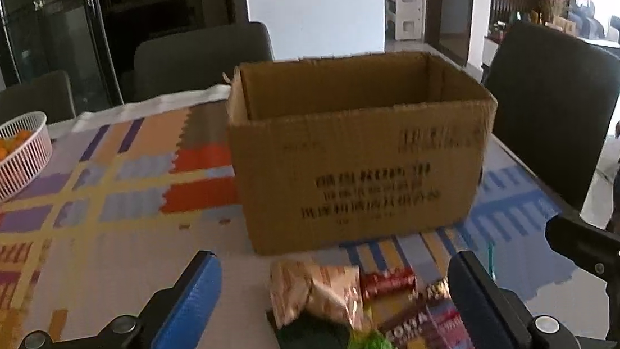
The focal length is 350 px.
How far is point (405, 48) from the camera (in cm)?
334.0
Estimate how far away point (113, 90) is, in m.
1.46
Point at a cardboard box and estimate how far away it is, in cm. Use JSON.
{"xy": [361, 152], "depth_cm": 28.0}
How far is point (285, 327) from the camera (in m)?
0.26
